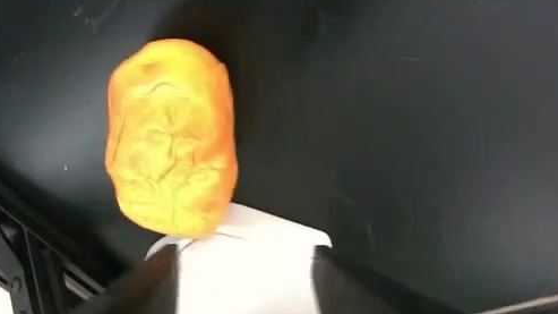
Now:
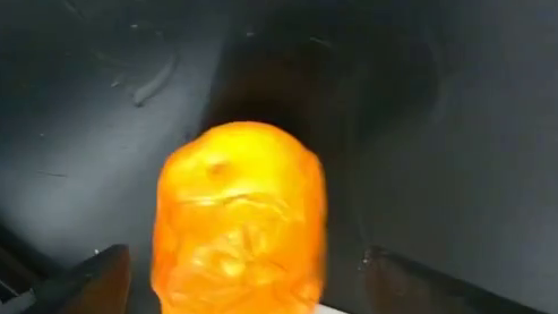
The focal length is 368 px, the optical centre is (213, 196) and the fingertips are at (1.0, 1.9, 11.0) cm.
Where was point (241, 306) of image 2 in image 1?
[171, 174]
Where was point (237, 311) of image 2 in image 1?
[168, 179]
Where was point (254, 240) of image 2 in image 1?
[174, 117]
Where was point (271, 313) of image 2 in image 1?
[193, 179]
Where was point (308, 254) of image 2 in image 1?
[216, 133]
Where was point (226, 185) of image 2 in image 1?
[154, 77]
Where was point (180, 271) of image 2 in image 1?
[124, 148]
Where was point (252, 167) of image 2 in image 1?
[170, 63]
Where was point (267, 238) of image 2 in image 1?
[182, 114]
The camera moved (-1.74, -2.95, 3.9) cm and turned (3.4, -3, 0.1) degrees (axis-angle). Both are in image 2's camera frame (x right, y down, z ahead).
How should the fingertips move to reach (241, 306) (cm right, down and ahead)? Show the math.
In image 1: (171, 174)
Lens distortion: small
Corrected for the turn = (171, 174) rotated by (-3.4, 3, -0.1) degrees = (190, 196)
Disparity in y = 196 - 306 = -110 px
Pixels from centre = 196 - 196 = 0 px
Depth = (focal length * move down - pixels from centre * move ahead) / disparity = (368 * (-2.95) - 0 * 3.9) / (-110) = (-1085.6 - 0) / (-110) = -1085.6 / (-110) = 9.9 cm
Right of the camera = (x - centre x) * depth / focal length = (241 - 213) * 9.9 / 368 = 0.8 cm
Down from the camera = (y - centre y) * depth / focal length = (306 - 196) * 9.9 / 368 = 3.0 cm
Offset = (right, down, depth) - fingertips = (0.8, 3.0, 9.9) - (1.0, 1.9, 11.0) = (-0.2, 1.1, -1.1) cm
Would the fingertips close on that exact spot? yes
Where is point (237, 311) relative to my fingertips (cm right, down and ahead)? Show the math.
In image 1: (168, 179)
Lens distortion: small
Corrected for the turn = (168, 179) rotated by (-3.4, 3, -0.1) degrees = (187, 201)
Disparity in y = 201 - 311 = -110 px
Pixels from centre = 201 - 196 = 5 px
Depth = (focal length * move down - pixels from centre * move ahead) / disparity = (368 * (-2.95) - 5 * 3.9) / (-110) = (-1085.6 - 19.5) / (-110) = -1105.1 / (-110) = 10.0 cm
Right of the camera = (x - centre x) * depth / focal length = (237 - 213) * 10.0 / 368 = 0.7 cm
Down from the camera = (y - centre y) * depth / focal length = (311 - 196) * 10.0 / 368 = 3.1 cm
Offset = (right, down, depth) - fingertips = (0.7, 3.1, 10.0) - (1.0, 1.9, 11.0) = (-0.3, 1.2, -1.0) cm
Would the fingertips close on that exact spot? yes
